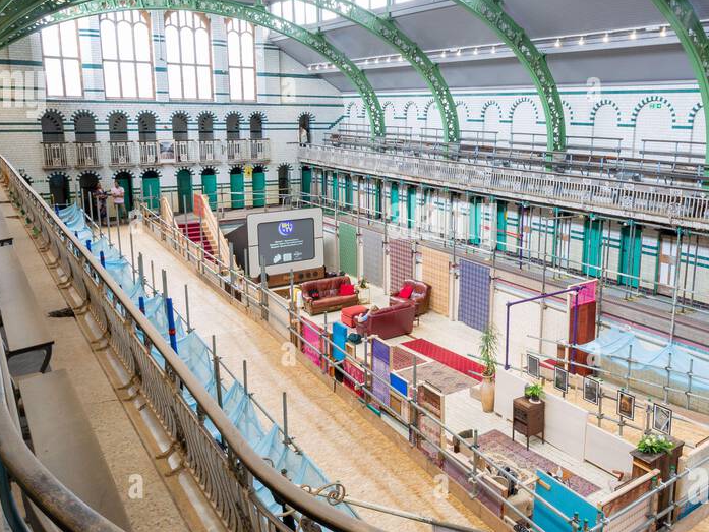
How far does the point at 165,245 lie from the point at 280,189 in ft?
52.6

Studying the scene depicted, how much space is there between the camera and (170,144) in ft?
119

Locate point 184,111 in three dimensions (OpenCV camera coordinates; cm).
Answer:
(-896, -836, 3704)

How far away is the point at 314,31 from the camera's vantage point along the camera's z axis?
1255 inches

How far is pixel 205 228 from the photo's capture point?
2726 cm

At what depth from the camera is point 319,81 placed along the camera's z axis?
40824 millimetres

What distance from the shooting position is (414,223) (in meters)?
29.1

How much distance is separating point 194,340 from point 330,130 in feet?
106

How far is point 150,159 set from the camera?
35.7 meters

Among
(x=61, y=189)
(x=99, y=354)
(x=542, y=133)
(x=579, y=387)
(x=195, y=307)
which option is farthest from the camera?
(x=61, y=189)

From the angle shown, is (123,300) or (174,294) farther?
(174,294)

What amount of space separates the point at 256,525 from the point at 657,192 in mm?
16150

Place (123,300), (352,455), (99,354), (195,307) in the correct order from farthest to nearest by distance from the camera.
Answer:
(195,307) > (352,455) > (99,354) > (123,300)

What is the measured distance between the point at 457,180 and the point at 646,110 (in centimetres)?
713

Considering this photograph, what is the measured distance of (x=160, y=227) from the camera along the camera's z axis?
87.9 ft

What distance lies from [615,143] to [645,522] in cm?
1666

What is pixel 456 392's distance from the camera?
13447mm

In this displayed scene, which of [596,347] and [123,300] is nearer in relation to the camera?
[123,300]

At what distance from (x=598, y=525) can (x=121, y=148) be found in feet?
106

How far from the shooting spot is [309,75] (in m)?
40.5

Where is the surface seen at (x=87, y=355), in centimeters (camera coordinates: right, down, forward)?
(-255, 88, 680)

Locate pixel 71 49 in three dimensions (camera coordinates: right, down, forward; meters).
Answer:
(-13.45, -10.50, 33.97)

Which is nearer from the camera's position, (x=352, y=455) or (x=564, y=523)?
(x=564, y=523)
